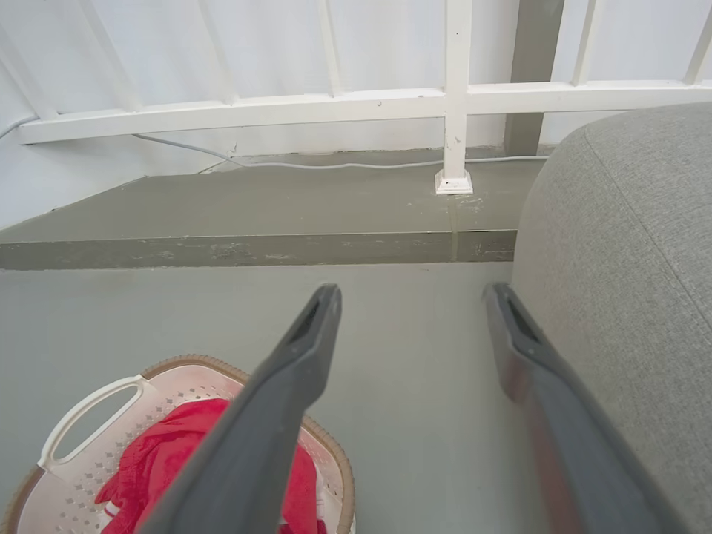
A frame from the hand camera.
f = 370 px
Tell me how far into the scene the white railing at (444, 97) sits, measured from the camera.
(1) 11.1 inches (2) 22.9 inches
2
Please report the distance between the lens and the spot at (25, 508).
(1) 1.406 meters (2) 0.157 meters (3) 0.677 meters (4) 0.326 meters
4
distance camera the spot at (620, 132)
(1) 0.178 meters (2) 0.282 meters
2
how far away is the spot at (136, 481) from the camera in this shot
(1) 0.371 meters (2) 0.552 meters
1
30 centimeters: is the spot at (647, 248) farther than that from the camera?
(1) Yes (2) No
2
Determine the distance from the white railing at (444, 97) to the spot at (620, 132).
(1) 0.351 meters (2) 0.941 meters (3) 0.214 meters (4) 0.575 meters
1
